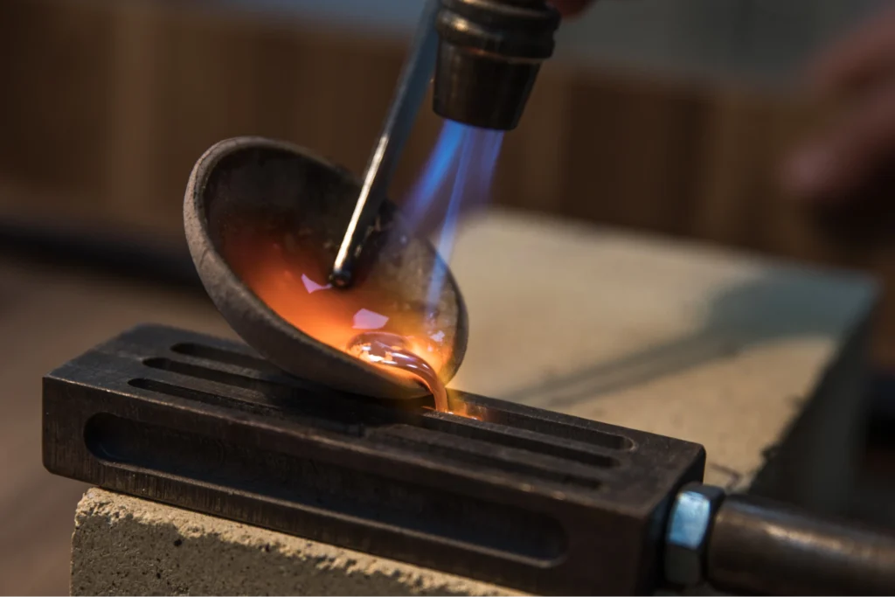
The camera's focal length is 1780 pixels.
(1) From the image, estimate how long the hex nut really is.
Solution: 0.019 m
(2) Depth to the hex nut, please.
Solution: 0.328 m
